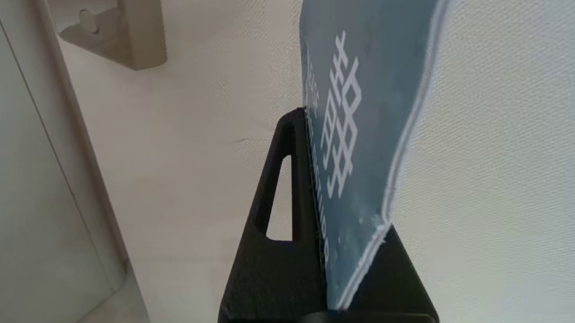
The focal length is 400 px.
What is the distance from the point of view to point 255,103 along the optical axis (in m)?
0.207

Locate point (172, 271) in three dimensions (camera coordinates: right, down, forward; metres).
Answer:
(-0.110, 0.104, 0.377)

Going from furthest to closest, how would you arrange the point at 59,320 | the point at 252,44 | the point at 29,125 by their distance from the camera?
the point at 59,320 > the point at 29,125 > the point at 252,44

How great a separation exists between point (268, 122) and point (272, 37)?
49mm

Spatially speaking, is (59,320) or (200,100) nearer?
(200,100)

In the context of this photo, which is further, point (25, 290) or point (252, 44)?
point (25, 290)

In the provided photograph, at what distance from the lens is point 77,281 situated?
88.6cm

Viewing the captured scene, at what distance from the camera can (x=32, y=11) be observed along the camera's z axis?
1.830 feet

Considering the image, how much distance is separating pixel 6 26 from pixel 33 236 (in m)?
0.398

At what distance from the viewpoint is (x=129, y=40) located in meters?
0.205

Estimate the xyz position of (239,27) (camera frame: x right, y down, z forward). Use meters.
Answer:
(-0.023, -0.063, 0.183)

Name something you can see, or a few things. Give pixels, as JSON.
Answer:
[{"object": "sign", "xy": [367, 63]}]

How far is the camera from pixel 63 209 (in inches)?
30.23

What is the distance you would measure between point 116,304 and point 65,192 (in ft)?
1.185

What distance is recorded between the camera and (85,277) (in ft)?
2.965

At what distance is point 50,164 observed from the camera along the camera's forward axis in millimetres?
696

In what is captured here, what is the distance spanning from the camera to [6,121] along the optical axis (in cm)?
59.8

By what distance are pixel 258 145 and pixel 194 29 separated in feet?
0.233
